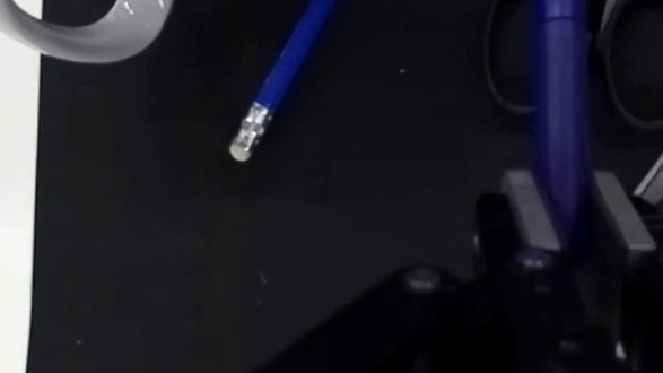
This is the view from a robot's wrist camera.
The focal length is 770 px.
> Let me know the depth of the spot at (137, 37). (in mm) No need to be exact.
approx. 233 millimetres
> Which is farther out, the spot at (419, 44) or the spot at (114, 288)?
the spot at (114, 288)
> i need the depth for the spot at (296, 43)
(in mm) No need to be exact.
approx. 231 millimetres
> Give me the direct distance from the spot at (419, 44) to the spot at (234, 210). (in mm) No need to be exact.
approx. 79 millimetres
